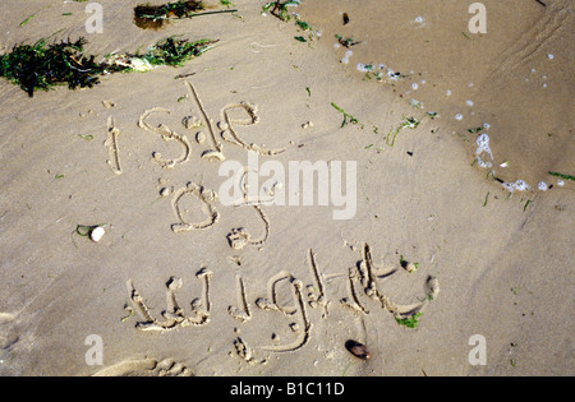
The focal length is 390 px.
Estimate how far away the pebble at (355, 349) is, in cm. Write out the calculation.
Edge pixels: (344, 344), (370, 355)
Physical span ≈ 21.5 cm
Span in the image = √((370 − 344)² + (355 − 344)²) = 28 px
Depth = focal length × physical span ÷ span in the image = 390 × 21.5 ÷ 28 = 299.5 cm
